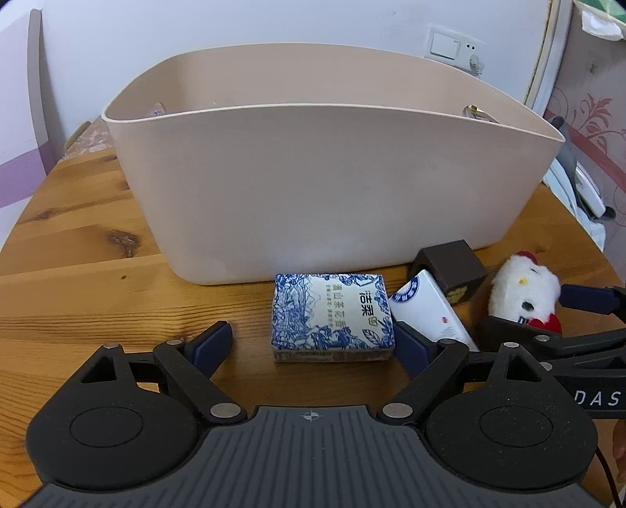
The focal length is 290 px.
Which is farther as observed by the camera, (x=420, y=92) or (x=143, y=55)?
(x=143, y=55)

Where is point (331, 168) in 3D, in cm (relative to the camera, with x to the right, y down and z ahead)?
(0.8, -3.6, 11.7)

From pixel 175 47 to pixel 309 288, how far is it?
51.8 cm

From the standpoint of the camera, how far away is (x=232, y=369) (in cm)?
14.8

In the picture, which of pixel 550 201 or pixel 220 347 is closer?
pixel 220 347

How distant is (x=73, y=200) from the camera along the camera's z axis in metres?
0.24

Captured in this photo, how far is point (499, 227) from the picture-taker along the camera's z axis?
19.2 cm

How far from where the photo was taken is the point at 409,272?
0.20 meters

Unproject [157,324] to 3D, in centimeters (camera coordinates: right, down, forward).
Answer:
(-9.6, 4.3, 16.1)

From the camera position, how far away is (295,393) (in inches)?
5.60

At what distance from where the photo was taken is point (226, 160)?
0.10m

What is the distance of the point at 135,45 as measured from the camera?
13.90 inches

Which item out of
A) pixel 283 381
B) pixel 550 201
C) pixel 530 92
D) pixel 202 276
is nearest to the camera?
pixel 283 381

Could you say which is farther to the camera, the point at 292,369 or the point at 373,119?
the point at 292,369

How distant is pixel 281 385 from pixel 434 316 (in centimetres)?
9.0

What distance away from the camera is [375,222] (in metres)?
0.15

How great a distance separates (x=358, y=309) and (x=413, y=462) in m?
0.11

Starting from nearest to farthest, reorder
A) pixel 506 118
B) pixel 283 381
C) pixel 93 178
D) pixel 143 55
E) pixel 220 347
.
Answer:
pixel 220 347
pixel 283 381
pixel 506 118
pixel 93 178
pixel 143 55

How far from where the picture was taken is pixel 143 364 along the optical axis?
8.2 centimetres

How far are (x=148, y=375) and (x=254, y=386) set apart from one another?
7.1 cm

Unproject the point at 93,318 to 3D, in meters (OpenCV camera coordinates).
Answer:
(-0.150, 0.043, 0.156)

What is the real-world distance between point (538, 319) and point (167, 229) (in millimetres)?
208

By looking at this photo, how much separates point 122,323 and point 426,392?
179mm
